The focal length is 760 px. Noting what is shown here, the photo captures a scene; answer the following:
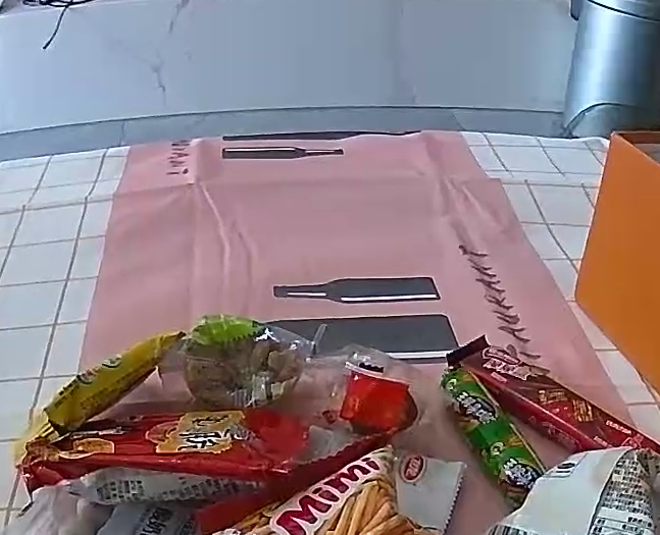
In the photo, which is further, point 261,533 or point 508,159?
point 508,159

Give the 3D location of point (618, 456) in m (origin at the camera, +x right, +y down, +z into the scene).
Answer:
(0.110, 0.067, 0.266)

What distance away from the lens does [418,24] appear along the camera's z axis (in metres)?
1.80

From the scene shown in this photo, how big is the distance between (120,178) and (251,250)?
0.525 feet

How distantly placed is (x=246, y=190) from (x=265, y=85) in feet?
4.28

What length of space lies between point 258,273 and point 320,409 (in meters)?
0.16

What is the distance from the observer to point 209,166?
0.61 meters

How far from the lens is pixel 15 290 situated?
0.47 metres

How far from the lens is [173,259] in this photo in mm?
495

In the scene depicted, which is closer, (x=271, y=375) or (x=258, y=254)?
(x=271, y=375)

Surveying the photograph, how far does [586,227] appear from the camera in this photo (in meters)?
0.56

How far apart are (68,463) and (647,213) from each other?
317mm

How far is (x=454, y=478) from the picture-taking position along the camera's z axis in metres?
0.33

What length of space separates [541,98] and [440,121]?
31.1 cm

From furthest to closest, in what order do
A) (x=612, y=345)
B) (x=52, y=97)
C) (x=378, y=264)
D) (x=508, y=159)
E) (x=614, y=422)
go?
(x=52, y=97) > (x=508, y=159) > (x=378, y=264) > (x=612, y=345) > (x=614, y=422)

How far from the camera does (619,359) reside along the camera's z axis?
0.43 meters

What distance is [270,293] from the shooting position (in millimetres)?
463

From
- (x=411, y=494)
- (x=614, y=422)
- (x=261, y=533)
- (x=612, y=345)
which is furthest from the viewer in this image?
(x=612, y=345)

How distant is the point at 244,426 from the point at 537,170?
1.376 ft

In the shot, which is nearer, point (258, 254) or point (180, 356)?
point (180, 356)

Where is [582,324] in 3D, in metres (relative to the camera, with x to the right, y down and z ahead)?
(0.156, 0.031, 0.453)

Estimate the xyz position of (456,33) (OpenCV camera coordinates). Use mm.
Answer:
(309, -593, 1822)

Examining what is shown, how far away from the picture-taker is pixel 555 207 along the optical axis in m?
0.58
